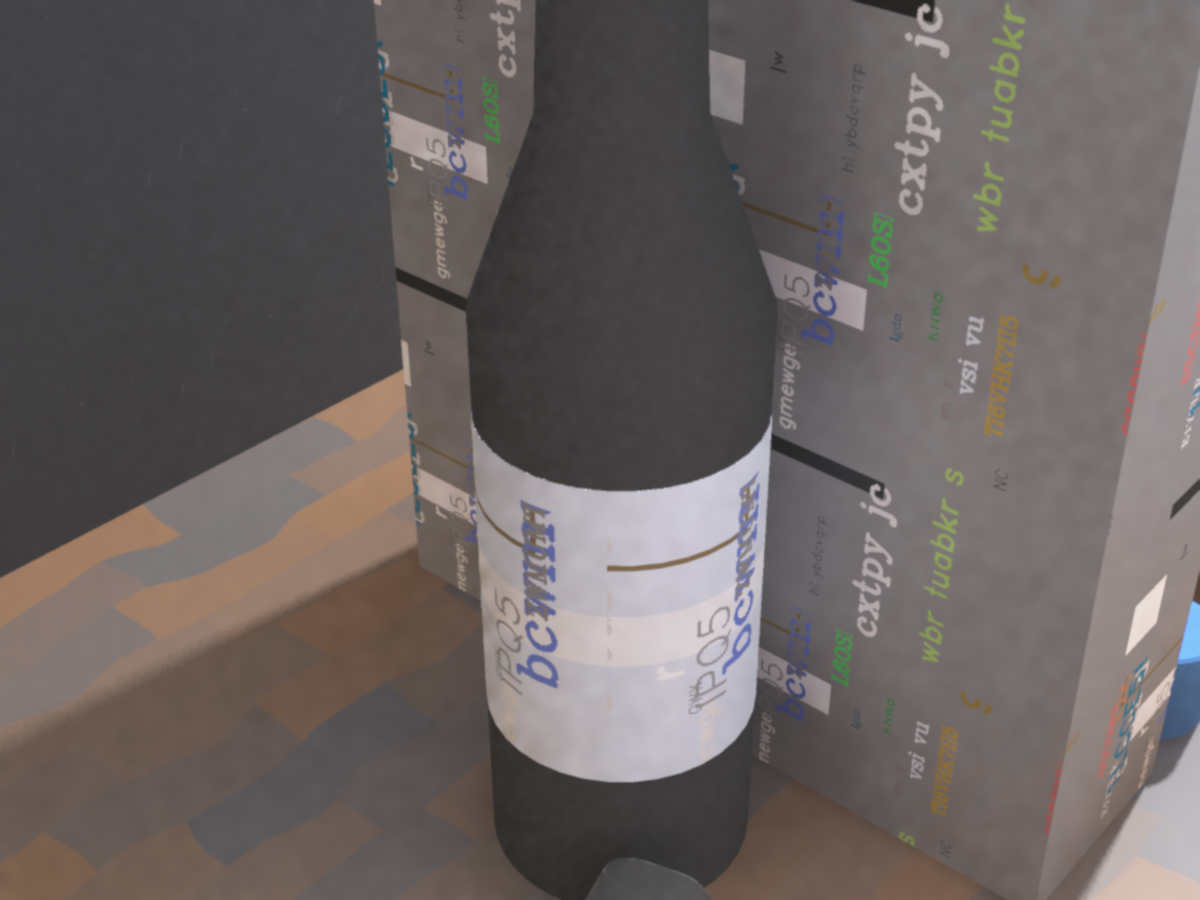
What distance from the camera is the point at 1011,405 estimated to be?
1.094 ft

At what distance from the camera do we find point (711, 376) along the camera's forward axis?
0.320 m

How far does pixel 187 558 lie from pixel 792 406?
20.7 cm

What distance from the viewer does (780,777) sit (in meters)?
0.428

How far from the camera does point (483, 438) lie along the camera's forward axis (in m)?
0.342

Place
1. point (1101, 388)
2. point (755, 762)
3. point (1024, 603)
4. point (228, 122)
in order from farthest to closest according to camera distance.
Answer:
point (228, 122)
point (755, 762)
point (1024, 603)
point (1101, 388)

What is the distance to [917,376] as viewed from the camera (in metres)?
0.345

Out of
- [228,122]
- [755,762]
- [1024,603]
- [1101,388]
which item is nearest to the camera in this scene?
[1101,388]

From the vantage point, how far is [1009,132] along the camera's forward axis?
1.009 feet

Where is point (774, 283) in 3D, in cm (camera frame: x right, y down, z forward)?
(3.6, -3.4, 36.0)

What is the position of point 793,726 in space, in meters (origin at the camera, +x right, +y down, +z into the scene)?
(0.046, 0.065, 0.418)

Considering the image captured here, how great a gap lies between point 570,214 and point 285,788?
183 mm

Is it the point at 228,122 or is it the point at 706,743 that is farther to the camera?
the point at 228,122

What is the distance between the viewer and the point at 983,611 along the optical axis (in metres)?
0.361

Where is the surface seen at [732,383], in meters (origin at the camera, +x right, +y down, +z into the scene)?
(0.024, -0.012, 0.325)

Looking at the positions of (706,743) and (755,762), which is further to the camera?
(755,762)

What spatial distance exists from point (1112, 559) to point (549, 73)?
14.2 centimetres

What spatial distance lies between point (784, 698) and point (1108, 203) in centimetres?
15.8

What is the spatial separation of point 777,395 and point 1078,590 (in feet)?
0.243

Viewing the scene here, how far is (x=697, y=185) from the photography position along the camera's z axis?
31.2 centimetres

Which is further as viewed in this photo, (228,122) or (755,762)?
(228,122)

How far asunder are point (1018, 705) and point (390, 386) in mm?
270

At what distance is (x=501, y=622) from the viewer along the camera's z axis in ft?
1.192
